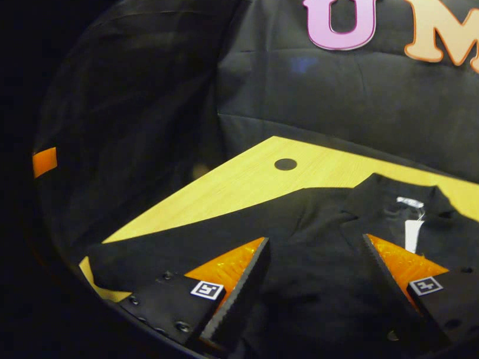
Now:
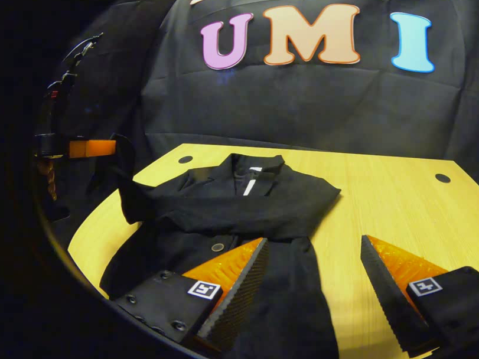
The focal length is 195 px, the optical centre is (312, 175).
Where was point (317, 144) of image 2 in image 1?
[449, 167]
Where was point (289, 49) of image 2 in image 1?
[437, 45]
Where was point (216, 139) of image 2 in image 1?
[317, 137]
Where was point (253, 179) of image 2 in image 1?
[412, 221]
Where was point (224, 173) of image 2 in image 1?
[372, 207]
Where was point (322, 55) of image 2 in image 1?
[474, 63]
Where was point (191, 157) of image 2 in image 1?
[293, 161]
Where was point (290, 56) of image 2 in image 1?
[438, 54]
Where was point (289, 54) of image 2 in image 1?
[437, 50]
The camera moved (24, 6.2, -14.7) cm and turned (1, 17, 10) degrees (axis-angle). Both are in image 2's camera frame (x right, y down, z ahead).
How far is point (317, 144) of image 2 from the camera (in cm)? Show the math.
Match in image 1: (449, 167)
Lens distortion: too large to triangulate
Depth by eye ≈ 77.0 cm
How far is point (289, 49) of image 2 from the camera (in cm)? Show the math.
Match in image 1: (437, 45)
Lens distortion: too large to triangulate
Depth by eye ≈ 59.1 cm
